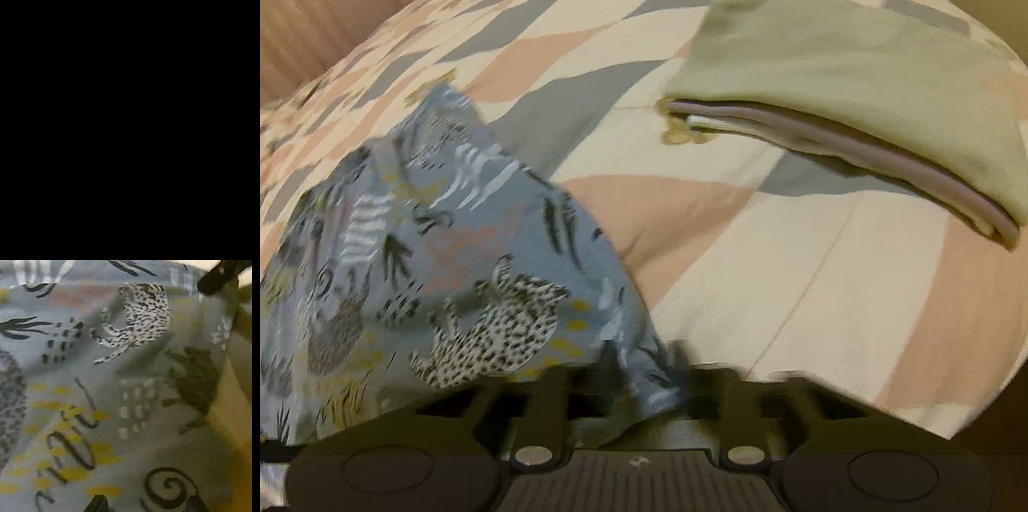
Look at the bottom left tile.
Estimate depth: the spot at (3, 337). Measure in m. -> 0.220 m.
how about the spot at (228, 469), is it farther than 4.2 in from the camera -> Yes.
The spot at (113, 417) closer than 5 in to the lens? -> No.
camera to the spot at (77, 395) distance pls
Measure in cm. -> Estimated at 20.0 cm.
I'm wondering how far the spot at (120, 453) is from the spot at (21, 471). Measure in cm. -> Roughly 5.9 cm in a straight line.
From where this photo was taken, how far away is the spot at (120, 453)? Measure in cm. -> Depth: 18.1 cm.
